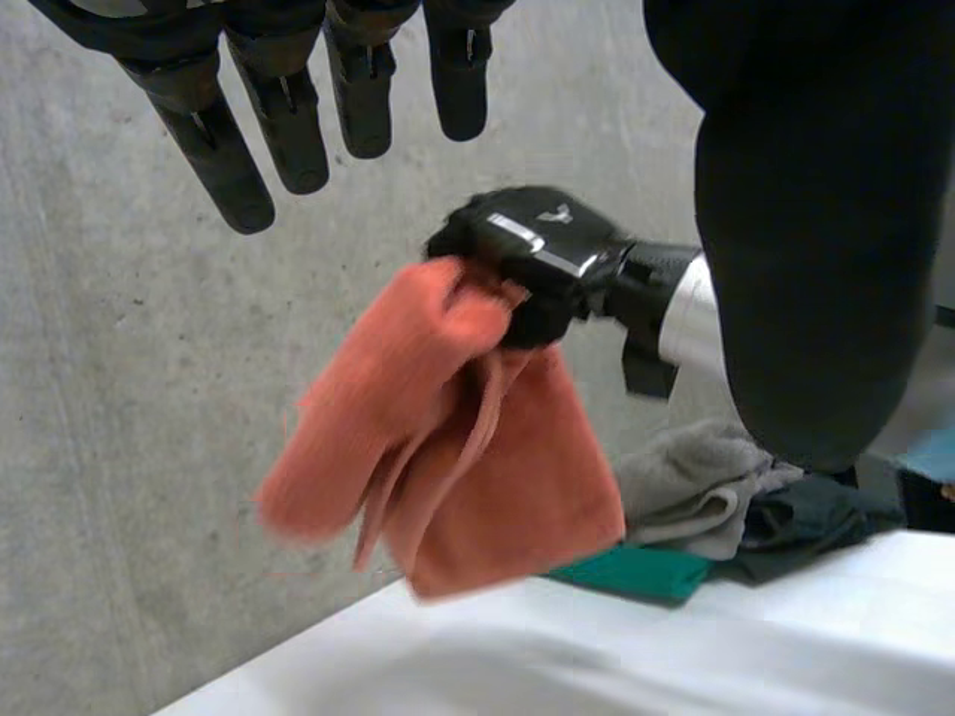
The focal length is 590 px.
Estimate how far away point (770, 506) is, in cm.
61.5
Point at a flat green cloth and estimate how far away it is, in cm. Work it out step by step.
Location: (634, 570)
Opposite edges: (625, 597), (632, 548)
Size in the image = √((632 − 625)² + (597 − 548)²) = 49 px
Actual size ≈ 5.3 cm
Depth = focal length × actual size ÷ size in the image = 590 × 5.3 ÷ 49 = 63.8 cm
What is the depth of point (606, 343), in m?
1.204
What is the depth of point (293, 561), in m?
0.724
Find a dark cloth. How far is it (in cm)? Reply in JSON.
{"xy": [806, 515], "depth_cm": 59.7}
